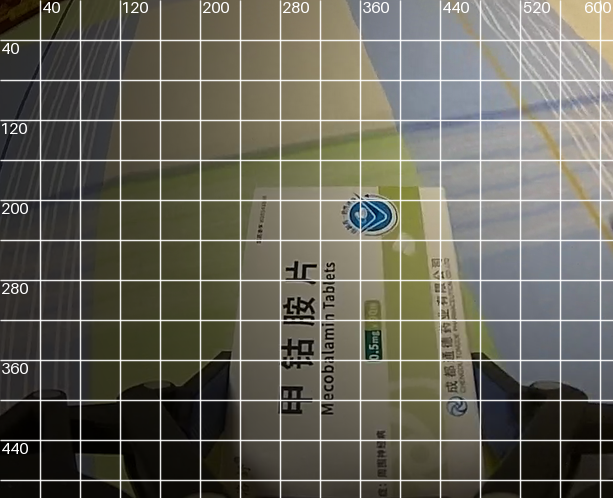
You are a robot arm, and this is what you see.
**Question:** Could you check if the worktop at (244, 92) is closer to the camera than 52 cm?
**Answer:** Yes.

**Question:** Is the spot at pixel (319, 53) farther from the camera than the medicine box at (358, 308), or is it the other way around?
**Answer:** spot at pixel (319, 53)

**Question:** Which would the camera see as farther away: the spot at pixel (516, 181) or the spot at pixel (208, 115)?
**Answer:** spot at pixel (208, 115)

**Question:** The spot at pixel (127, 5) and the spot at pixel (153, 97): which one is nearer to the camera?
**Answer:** spot at pixel (153, 97)

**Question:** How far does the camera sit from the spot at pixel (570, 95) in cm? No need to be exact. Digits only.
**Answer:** 24

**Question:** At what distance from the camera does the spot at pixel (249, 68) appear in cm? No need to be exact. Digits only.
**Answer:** 27

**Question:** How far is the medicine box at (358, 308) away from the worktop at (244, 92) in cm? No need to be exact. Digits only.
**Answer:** 15

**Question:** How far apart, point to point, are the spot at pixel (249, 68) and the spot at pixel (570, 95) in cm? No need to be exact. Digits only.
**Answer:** 18

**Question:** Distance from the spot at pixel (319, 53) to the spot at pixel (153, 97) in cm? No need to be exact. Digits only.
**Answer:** 10

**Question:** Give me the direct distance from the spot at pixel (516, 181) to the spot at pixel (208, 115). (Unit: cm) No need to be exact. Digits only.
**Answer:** 15

